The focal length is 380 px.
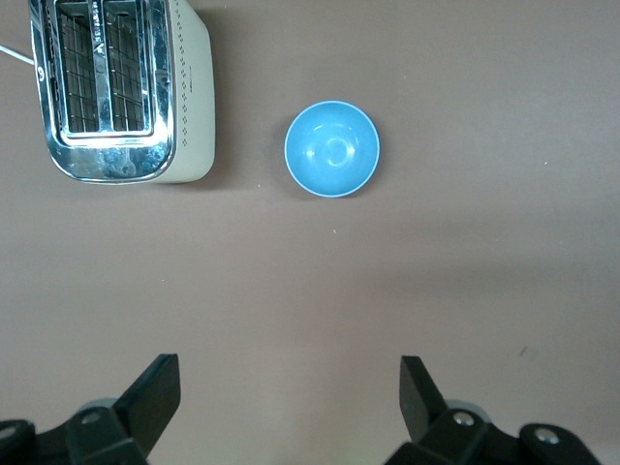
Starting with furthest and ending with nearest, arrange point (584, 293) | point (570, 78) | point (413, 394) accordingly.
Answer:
point (584, 293), point (570, 78), point (413, 394)

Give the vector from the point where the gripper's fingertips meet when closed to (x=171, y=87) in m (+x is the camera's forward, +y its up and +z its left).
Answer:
(0.255, 0.230, 0.148)

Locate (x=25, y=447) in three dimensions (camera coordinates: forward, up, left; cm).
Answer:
(9.8, -5.5, 7.6)

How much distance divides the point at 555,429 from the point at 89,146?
0.484 meters

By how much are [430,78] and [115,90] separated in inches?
17.07

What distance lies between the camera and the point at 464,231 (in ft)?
1.946

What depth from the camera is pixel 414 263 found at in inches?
23.75

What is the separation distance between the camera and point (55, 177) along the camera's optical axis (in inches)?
23.83

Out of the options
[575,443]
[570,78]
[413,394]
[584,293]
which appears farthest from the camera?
[584,293]

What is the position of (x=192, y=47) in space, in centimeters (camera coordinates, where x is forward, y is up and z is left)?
(47.0, 23.8, 15.2)

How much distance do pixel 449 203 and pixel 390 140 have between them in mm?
134

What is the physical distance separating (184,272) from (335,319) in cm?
26.1

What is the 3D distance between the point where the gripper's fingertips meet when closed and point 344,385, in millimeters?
513

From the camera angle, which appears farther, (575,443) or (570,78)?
(570,78)

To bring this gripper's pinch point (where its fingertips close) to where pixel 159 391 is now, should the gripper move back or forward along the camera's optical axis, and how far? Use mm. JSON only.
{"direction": "back", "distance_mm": 31}

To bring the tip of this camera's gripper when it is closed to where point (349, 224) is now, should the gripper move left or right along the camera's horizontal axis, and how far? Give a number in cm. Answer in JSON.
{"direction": "right", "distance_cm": 6.8}

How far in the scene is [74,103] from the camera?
17.06 inches

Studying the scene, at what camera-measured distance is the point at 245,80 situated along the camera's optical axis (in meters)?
0.576

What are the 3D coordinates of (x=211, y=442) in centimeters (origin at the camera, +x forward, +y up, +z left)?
(66.0, -36.4, 18.0)

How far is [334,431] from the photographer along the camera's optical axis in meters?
0.649

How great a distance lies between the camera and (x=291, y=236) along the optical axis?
0.606 metres

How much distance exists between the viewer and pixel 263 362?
0.636m

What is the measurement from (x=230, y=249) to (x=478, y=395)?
483 millimetres

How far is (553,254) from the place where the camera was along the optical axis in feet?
1.944

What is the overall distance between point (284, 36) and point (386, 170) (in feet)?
0.839

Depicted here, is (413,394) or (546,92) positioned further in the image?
(546,92)

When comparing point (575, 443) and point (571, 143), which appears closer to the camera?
point (575, 443)
